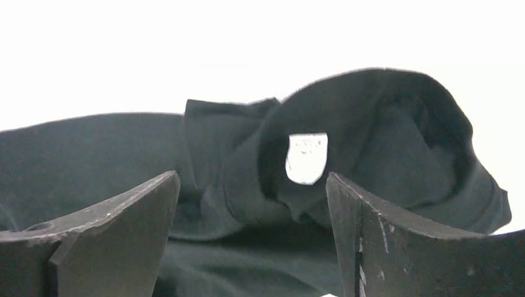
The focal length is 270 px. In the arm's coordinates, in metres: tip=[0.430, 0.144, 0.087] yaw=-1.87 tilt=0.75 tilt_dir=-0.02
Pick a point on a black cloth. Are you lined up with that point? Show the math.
Black cloth: at (250, 247)
Spot straight below the gripper: (274, 156)
Gap right in the image ≈ -0.014 m
Gap up in the image ≈ -0.068 m
Image right, in the arm's axes = (cos(yaw), sin(yaw)) = (cos(-1.87), sin(-1.87)) = (-0.295, -0.956)
Image up, in the arm's axes = (-sin(yaw), cos(yaw)) = (0.956, -0.295)
Move = gap right * image right + gap up * image up = -0.014 * (-0.295, -0.956) + (-0.068) * (0.956, -0.295) = (-0.061, 0.033) m
New position = tip + move = (0.430, 0.144) + (-0.061, 0.033) = (0.369, 0.177) m
Length of the move = sqrt((-0.061)^2 + 0.033^2) = 0.069 m
Lined up (within 0.02 m)? 0.069 >= 0.02, so no
